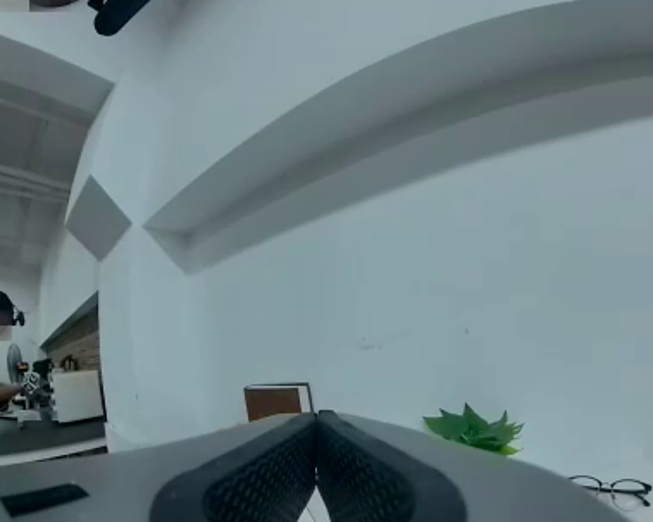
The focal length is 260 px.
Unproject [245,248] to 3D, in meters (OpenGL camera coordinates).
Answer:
(-0.213, 0.033, -0.669)

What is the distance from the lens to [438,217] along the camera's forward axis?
0.445m

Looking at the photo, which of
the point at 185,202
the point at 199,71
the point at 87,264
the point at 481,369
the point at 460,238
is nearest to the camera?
the point at 481,369

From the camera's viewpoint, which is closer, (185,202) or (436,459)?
(436,459)

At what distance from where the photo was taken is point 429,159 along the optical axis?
467mm

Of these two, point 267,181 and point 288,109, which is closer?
point 288,109

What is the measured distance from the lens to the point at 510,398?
0.333 m

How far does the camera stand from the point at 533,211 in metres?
0.366

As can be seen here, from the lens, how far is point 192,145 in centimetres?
60.9

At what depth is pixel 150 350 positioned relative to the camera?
24.27 inches

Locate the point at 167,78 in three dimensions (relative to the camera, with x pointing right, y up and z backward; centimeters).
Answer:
(-64.3, 76.8, -86.7)

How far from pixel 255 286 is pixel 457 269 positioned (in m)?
0.454

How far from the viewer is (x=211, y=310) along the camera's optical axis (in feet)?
2.316

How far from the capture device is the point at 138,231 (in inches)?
27.12

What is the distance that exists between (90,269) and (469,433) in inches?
67.59

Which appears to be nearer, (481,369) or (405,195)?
(481,369)

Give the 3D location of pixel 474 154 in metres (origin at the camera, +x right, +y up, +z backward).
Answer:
(0.268, 0.197, -0.427)

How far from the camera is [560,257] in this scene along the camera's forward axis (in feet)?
1.100

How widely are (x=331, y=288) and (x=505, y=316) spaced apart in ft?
1.050

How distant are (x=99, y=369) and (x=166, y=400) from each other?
1.272 meters

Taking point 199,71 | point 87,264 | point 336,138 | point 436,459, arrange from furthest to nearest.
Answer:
point 87,264 > point 199,71 > point 336,138 > point 436,459

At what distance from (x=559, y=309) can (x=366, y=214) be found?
1.237 feet

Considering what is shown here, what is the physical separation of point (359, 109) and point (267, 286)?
43.2cm
